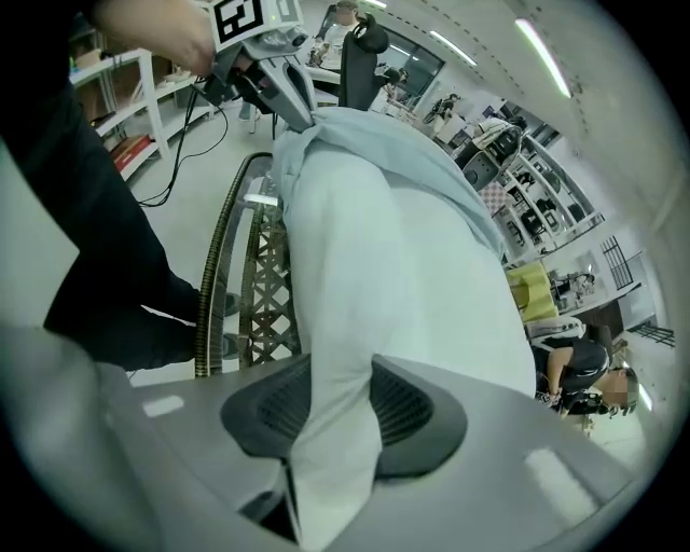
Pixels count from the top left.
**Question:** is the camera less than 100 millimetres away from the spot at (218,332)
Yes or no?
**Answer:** No

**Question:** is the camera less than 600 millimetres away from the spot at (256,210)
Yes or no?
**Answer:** Yes

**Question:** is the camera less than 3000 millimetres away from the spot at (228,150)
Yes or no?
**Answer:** Yes

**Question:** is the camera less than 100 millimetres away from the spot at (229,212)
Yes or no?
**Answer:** No

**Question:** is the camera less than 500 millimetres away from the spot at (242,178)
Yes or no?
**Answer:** Yes

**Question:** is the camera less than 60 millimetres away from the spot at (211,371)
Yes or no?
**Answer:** No

